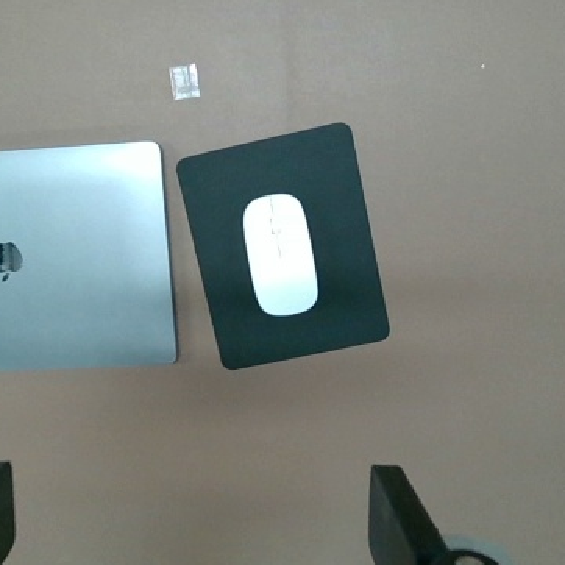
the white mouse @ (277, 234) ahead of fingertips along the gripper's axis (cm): 40
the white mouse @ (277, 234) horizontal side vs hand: right
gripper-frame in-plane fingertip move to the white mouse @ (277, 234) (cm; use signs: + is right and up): 5, 4
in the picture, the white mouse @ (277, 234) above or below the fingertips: above
